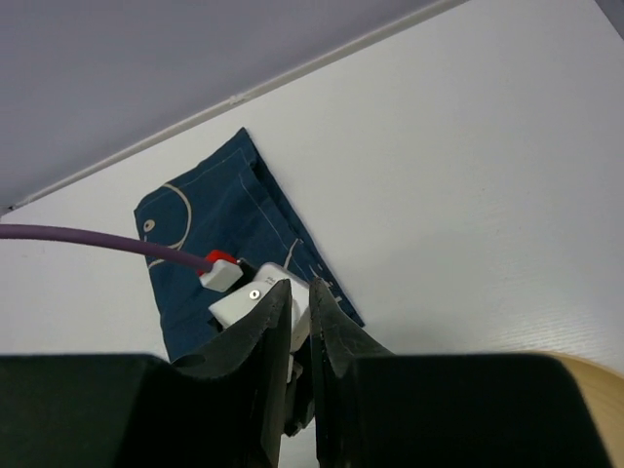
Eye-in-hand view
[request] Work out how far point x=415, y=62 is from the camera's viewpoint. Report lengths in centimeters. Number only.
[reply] 49.9
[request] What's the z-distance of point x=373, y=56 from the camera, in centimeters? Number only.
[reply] 53.6
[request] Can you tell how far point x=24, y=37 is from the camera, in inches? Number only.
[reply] 20.6
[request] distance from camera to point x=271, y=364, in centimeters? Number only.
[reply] 10.3
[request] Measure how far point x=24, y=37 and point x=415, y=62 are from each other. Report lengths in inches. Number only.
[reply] 20.9
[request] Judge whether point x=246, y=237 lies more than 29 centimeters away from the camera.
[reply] Yes
